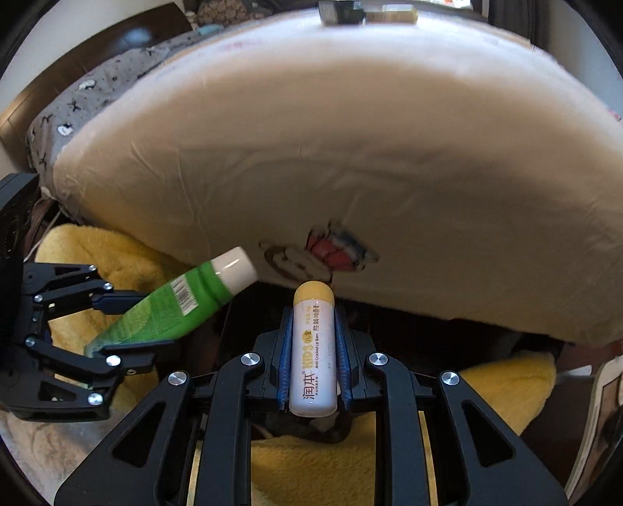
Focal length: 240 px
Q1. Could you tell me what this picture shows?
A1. Two black grippers hold a green tube and a small white stick with a yellow cap beside a bed, with yellow cloth below.

Q2. The white lip balm stick at <314, 351> is how far from the camera?
A2. 3.6 inches.

Q3. Give me the range from the camera to point <334, 440>.
A3. 8.5 inches.

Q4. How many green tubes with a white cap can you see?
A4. There is one green tube with a white cap.

Q5. Tell me which of point <428, 212> and point <249, 202> sits nearer to the lens.
A5. Point <428, 212>.

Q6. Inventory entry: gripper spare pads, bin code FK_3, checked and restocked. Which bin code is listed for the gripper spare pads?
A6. FK_3

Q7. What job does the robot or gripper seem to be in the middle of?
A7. Picking up small toiletry-like items

Q8. Measure how much further back the cream mattress at <351, 156> is relative to point <400, 433>.
A8. 3.0 inches.

